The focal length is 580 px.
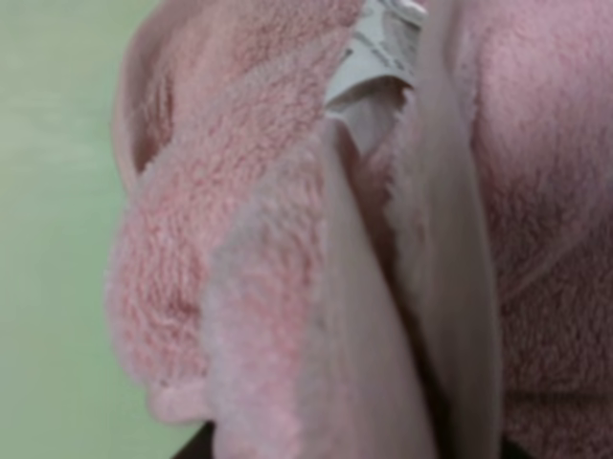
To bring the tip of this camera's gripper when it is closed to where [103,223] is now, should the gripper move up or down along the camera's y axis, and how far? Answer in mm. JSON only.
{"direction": "up", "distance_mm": 34}

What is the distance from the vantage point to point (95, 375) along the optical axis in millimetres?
203

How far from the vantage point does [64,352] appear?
201 millimetres

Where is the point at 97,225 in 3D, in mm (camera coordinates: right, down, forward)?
(-73, -3, 199)

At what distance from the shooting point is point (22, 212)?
197 mm

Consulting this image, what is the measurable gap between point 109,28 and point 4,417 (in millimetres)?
136

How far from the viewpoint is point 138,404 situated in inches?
8.09

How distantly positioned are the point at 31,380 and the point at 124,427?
0.117ft

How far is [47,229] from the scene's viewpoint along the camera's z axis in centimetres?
19.8

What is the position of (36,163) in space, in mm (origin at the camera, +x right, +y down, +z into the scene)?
(-92, -23, 196)

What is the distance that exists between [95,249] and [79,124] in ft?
0.138

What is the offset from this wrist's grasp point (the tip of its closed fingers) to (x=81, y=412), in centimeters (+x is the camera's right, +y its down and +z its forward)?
(-8.3, 3.2, 7.9)

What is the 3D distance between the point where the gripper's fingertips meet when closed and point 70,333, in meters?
0.116

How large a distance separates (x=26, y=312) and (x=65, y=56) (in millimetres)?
87

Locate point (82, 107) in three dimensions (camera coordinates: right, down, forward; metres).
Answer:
(-0.076, -0.042, 0.195)

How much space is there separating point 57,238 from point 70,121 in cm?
4.0

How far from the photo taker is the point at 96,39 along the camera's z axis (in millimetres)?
193

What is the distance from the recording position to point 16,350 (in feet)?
0.649

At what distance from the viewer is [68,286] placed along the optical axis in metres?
0.201

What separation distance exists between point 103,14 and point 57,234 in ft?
0.245

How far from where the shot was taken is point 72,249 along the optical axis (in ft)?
0.654
